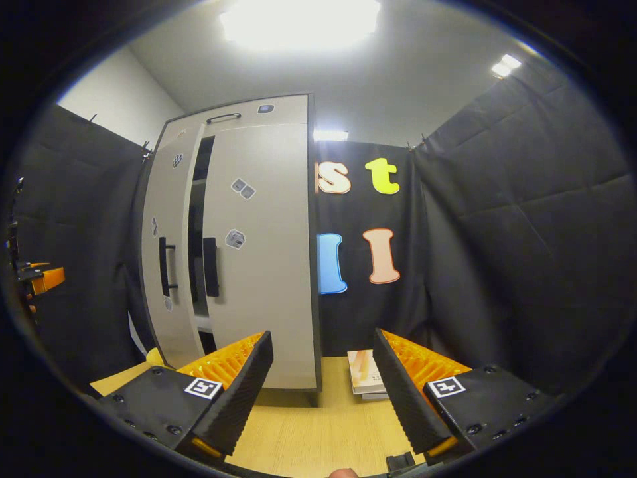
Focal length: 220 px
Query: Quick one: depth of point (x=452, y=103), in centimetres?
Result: 138 cm.
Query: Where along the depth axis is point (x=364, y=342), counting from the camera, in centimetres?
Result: 91 cm.
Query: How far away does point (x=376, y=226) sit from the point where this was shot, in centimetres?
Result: 103 cm.
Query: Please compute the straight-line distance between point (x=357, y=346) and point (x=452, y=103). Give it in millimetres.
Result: 2509 mm.
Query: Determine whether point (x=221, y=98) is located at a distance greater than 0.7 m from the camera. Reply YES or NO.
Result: YES.
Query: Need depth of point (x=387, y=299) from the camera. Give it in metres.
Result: 0.96 m.
